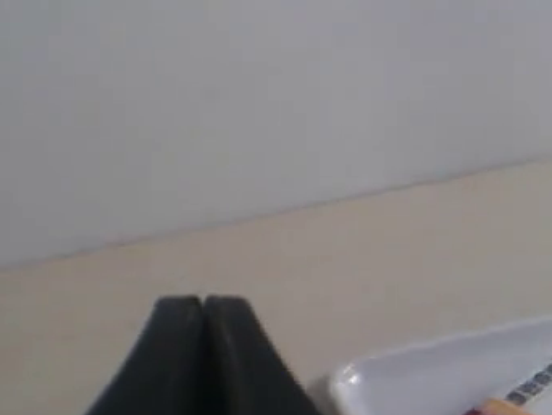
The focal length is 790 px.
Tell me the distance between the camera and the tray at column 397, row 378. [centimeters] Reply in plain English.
Estimated at 50.9 centimeters.
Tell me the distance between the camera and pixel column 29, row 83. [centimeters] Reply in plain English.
Estimated at 61.4 centimeters.
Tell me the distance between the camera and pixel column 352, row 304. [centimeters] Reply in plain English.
Estimated at 59.4 centimeters.
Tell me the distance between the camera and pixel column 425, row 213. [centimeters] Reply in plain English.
Estimated at 71.6 centimeters.
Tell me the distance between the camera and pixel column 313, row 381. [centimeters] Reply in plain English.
Estimated at 51.6 centimeters.
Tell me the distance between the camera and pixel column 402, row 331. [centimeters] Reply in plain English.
Estimated at 55.5 centimeters.
